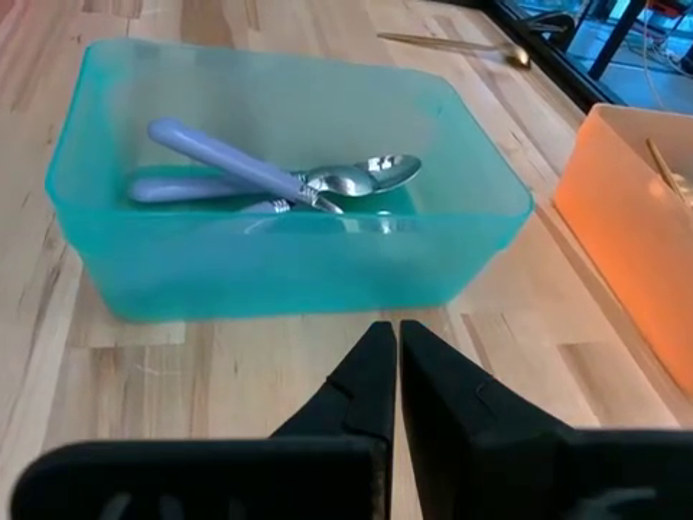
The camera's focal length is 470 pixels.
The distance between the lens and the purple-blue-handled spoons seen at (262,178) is 24.6 cm.
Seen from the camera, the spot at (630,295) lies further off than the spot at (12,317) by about 7.1 cm.
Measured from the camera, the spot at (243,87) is 25.2 cm away.
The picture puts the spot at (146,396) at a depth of 17.5 cm.
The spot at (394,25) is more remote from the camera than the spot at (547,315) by 25.9 cm.
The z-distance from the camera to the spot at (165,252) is 16.7 cm.
